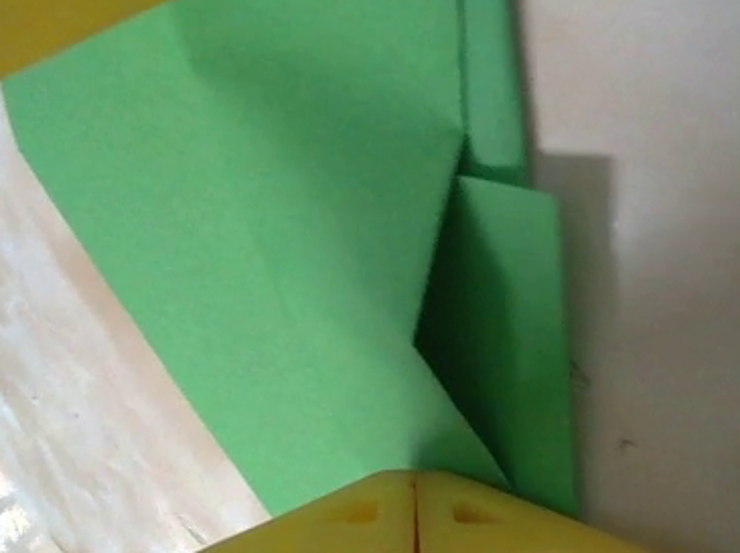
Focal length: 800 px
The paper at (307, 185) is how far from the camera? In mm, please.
90 mm
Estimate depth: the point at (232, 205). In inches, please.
4.0 in
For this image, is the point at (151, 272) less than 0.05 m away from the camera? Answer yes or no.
No
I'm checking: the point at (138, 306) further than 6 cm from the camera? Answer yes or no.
Yes
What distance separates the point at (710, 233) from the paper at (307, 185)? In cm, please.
4.4 cm
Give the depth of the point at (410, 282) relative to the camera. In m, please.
0.084 m
